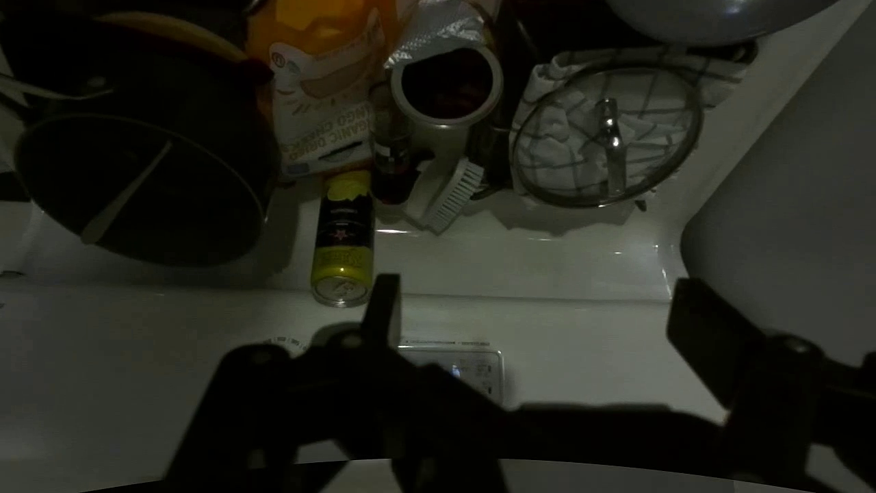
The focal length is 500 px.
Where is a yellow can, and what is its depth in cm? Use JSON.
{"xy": [343, 249], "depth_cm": 46.3}
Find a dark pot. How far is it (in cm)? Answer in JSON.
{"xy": [148, 187], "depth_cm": 42.0}
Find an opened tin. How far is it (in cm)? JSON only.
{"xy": [445, 123], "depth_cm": 41.2}
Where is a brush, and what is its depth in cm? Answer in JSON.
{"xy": [452, 195], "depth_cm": 52.0}
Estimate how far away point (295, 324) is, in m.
0.48
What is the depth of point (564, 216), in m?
0.59
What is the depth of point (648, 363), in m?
0.51
